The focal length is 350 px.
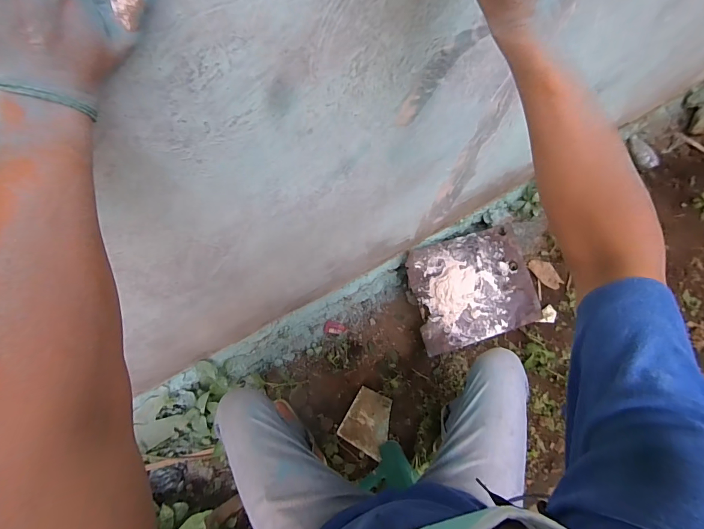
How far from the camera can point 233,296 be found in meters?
0.807

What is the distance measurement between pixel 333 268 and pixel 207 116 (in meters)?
0.656

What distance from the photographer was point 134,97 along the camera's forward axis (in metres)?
0.328

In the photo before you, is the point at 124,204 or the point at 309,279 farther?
the point at 309,279

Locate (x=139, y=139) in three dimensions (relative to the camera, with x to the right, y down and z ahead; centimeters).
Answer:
(-22.4, -13.1, 36.7)

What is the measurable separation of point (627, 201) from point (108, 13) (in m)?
0.433

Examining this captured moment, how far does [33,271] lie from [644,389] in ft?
1.293

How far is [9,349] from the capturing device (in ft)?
0.634

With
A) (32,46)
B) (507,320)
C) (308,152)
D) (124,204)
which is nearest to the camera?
(32,46)

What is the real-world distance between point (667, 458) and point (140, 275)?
2.134 feet

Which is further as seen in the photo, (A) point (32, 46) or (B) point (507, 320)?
(B) point (507, 320)

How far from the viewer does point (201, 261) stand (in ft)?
2.030

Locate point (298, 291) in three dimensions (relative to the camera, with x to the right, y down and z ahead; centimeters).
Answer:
(-15.5, 7.9, 101.6)

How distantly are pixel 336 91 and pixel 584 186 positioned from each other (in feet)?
1.002

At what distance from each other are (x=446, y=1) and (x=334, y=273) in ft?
2.464

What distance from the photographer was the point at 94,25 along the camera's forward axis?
0.242 metres

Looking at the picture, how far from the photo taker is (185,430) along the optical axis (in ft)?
3.683

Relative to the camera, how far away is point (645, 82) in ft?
3.434

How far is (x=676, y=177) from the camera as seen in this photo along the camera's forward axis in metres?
1.362

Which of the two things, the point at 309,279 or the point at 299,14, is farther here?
the point at 309,279

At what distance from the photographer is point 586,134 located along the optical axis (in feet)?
0.986

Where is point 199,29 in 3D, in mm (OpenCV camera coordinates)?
(-135, -207, 308)

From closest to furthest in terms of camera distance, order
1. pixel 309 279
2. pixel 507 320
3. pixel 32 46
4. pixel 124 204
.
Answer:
1. pixel 32 46
2. pixel 124 204
3. pixel 309 279
4. pixel 507 320
